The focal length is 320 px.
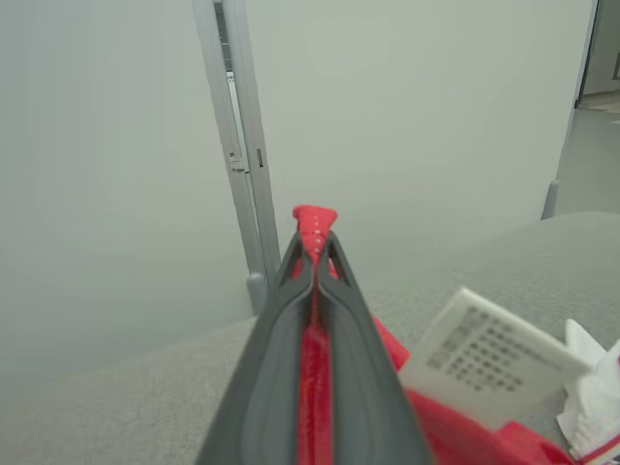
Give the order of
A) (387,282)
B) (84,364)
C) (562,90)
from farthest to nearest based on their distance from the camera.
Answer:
(562,90)
(84,364)
(387,282)

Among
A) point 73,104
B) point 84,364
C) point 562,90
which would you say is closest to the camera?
point 73,104

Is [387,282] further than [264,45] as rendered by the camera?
No

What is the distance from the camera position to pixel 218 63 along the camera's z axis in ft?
1.677

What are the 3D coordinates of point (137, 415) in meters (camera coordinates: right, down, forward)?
(-0.145, 0.155, 0.262)

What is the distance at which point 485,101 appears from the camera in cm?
75.4

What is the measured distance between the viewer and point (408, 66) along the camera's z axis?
25.23 inches

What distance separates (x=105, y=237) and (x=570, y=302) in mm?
683

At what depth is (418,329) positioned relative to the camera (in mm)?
324

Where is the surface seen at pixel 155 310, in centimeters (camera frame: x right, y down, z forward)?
(-31.3, 16.0, 63.7)

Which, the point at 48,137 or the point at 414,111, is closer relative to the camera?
the point at 48,137

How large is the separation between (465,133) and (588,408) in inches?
27.36

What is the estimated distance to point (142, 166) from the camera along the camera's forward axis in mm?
526

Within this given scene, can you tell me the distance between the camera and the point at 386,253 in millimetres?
824

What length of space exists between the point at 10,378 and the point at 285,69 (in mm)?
778

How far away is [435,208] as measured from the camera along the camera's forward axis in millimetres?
828

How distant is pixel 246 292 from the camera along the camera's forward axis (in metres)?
0.708

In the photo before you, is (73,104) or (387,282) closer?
(387,282)

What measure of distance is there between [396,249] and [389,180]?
197 mm

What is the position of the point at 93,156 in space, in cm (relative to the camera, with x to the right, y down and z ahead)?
(-34.9, -12.3, 49.2)

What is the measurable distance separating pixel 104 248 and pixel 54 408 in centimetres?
33.4

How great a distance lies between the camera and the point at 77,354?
608 mm

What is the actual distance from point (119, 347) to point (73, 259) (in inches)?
8.38
